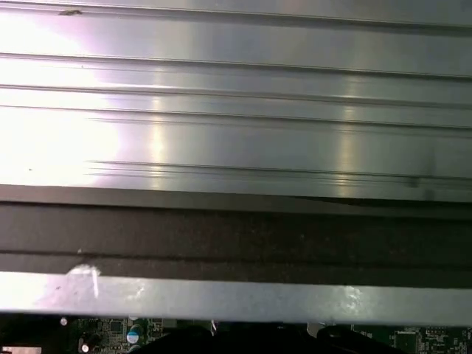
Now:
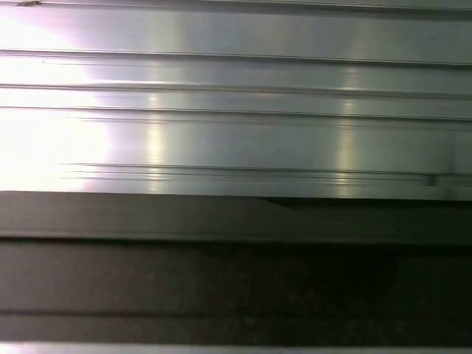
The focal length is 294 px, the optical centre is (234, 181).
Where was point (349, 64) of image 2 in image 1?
[351, 74]
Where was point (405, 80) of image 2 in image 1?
[403, 90]
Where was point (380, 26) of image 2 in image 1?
[380, 38]
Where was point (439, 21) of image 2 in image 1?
[436, 35]
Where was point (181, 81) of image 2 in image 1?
[191, 86]
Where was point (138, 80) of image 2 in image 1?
[152, 84]
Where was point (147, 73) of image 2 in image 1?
[161, 78]
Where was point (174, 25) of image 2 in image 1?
[187, 34]
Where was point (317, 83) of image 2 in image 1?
[320, 91]
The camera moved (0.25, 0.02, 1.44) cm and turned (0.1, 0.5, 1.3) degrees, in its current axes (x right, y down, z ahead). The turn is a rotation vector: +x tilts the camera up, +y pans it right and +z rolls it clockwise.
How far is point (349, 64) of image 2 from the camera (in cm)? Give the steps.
Same point in image 1: (351, 74)
Lens distortion: small
Without the rotation = (351, 74) rotated by (-0.1, -0.5, -1.3) degrees = (346, 72)
Parallax in y = 72 − 64 = 8 px, too small to triangulate
Depth by eye ≈ 20.3 cm
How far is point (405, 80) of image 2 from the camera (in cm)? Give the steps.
Same point in image 1: (403, 90)
Lens distortion: small
Without the rotation = (403, 90) rotated by (-0.1, -0.5, -1.3) degrees = (397, 87)
Parallax in x = 397 − 405 = -8 px, too small to triangulate
Depth by eye ≈ 20.7 cm
